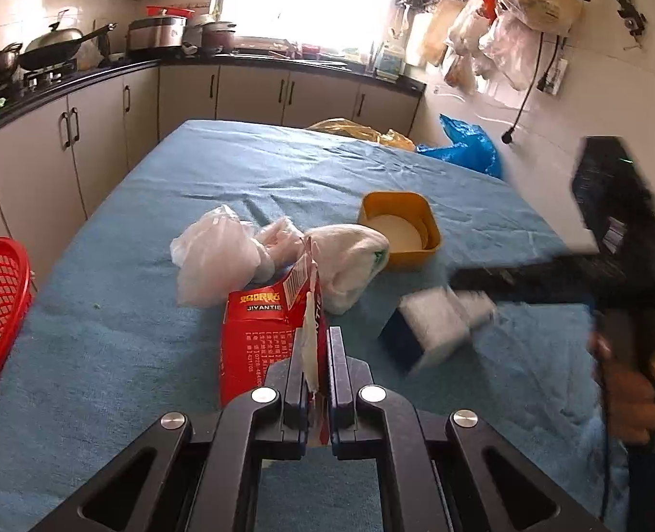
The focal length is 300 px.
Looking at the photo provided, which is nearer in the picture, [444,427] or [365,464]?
[444,427]

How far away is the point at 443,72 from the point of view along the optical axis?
3.243 feet

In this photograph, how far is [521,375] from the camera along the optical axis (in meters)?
0.19

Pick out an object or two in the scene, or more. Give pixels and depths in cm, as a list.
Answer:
- orange tub (399, 230): 25.9 cm
- crumpled plastic bag (214, 262): 15.0 cm
- red snack wrapper (262, 339): 12.4 cm
- white wad (349, 262): 17.5 cm

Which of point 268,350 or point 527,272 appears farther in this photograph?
point 527,272

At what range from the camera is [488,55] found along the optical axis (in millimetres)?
606

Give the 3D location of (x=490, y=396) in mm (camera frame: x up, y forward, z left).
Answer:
(-91, 168, -113)

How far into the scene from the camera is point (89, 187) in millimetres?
855

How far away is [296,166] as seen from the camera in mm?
371

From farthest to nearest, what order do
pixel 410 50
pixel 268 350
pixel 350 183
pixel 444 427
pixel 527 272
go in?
pixel 410 50, pixel 350 183, pixel 527 272, pixel 268 350, pixel 444 427

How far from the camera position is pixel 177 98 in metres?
1.26

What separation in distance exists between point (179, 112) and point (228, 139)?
130.2cm

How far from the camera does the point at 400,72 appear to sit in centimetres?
158.7

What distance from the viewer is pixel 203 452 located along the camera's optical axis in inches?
2.42

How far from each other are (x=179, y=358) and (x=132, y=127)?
4.747ft

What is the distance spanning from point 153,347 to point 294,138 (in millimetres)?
404

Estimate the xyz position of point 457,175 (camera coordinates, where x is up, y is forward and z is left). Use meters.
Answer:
(0.174, 0.517, -0.254)

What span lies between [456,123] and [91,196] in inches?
57.33
